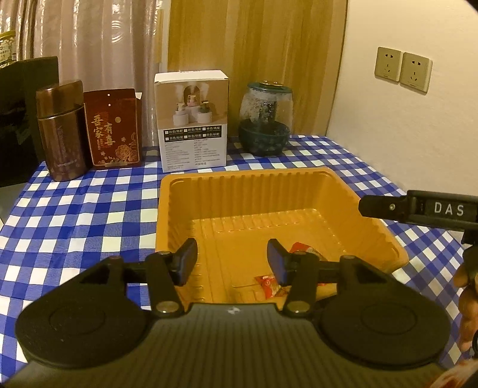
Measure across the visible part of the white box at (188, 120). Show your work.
Real size ~ 13.2 cm
Edge pixels: (156, 123), (227, 118)
Apparent size = sqrt((227 - 156)**2 + (123 - 118)**2) = 71 px
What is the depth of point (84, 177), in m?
0.387
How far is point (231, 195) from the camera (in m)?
0.330
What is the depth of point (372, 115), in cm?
50.9
